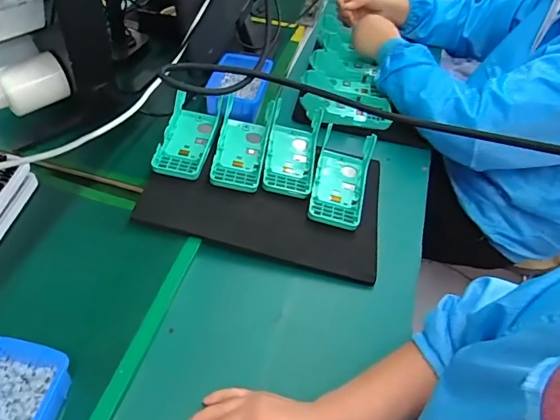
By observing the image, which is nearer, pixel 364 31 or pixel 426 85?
pixel 426 85

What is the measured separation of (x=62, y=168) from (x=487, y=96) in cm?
69.0

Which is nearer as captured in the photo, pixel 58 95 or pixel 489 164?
pixel 58 95

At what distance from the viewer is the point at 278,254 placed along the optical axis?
59.5cm

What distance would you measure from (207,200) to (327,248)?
18.4 centimetres

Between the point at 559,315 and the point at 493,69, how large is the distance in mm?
809

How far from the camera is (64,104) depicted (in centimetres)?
69.0

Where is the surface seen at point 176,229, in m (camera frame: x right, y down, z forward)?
(-0.143, 0.025, 0.579)

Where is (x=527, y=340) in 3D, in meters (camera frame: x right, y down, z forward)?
(0.155, 0.083, 0.298)

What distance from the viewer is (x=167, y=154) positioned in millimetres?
653

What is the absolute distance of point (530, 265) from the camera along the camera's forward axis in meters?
1.047

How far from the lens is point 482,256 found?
104.3cm

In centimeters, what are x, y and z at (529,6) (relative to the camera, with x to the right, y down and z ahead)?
(51.1, -42.5, 97.1)

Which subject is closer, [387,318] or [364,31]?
[387,318]

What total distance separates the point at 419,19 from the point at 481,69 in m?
0.183

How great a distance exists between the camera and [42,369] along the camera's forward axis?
0.422m

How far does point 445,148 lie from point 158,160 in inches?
19.90

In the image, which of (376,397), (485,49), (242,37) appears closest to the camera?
(376,397)

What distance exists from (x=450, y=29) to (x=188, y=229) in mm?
810

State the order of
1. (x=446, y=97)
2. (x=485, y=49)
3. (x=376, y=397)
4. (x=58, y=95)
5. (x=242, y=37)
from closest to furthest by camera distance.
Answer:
(x=376, y=397)
(x=58, y=95)
(x=446, y=97)
(x=242, y=37)
(x=485, y=49)

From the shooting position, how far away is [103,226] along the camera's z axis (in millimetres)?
587

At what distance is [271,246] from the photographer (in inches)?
23.57

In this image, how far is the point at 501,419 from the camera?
0.914ft
